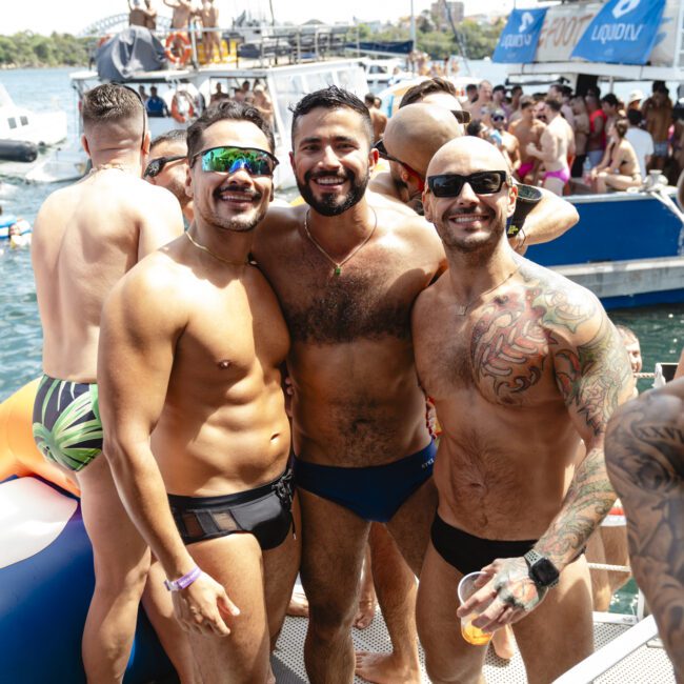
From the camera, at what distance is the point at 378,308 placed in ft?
8.64

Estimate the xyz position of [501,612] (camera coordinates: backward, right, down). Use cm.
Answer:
(-187, 37, 63)

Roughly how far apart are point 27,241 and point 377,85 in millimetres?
21641

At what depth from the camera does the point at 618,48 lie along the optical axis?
11.9 m

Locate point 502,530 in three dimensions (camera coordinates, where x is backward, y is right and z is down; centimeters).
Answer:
(-241, 48, 57)

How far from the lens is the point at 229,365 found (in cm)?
242

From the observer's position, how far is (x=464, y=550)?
2.46 metres

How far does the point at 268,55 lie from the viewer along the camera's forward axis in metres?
21.4

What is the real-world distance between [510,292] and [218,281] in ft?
2.92

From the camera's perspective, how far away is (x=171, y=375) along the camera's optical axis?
7.82 feet

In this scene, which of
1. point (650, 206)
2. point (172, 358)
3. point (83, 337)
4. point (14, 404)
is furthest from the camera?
point (650, 206)

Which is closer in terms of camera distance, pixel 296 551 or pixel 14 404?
pixel 296 551

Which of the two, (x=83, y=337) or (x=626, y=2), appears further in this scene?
(x=626, y=2)

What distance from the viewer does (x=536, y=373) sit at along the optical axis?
2256 millimetres

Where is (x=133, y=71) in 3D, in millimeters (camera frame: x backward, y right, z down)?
(-21281, -5549, -7198)

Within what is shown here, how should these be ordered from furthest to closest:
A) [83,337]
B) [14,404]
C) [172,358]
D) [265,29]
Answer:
[265,29] → [14,404] → [83,337] → [172,358]

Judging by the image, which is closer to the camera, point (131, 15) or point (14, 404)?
point (14, 404)

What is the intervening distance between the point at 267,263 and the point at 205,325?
0.42 m

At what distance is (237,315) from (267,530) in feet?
2.24

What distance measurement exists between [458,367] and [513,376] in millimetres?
191

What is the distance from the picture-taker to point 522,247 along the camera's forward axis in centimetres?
333

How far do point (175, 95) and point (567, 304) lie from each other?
2080cm

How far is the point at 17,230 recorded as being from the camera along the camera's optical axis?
16094 millimetres
